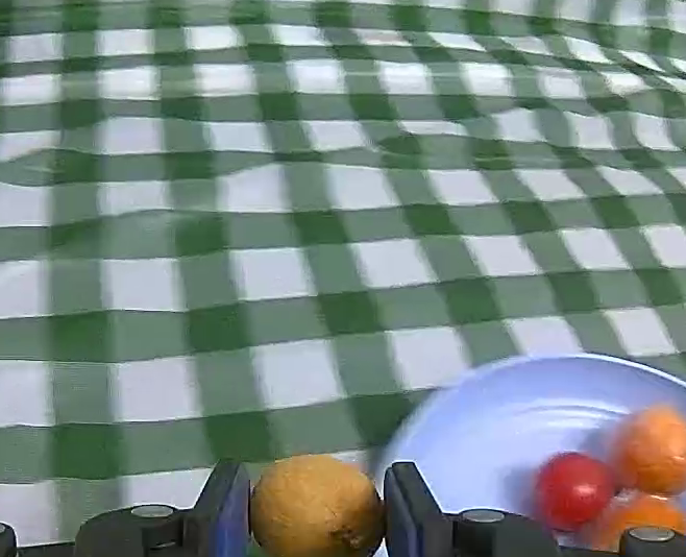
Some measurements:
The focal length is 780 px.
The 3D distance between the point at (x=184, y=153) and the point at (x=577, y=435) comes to 25.2 cm.
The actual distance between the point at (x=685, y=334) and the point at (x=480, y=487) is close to 17.1 cm.
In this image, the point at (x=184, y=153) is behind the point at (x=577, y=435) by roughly 10.1 cm.
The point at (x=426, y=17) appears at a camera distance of 57.8 cm.
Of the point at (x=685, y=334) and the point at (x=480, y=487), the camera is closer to the point at (x=480, y=487).
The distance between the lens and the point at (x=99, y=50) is 48.2 cm.
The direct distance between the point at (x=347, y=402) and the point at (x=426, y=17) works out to 36.8 cm.
